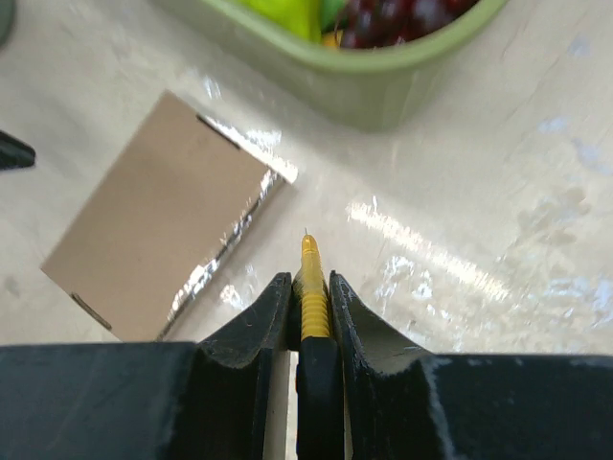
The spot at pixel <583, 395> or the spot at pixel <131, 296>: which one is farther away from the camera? the spot at pixel <131, 296>
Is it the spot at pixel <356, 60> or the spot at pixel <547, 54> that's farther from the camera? the spot at pixel <547, 54>
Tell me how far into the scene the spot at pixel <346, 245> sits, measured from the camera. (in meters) about 0.336 metres
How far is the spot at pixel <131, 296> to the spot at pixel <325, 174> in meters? about 0.202 metres
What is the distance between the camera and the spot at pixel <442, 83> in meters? about 0.330 metres
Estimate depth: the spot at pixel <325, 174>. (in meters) about 0.342 metres
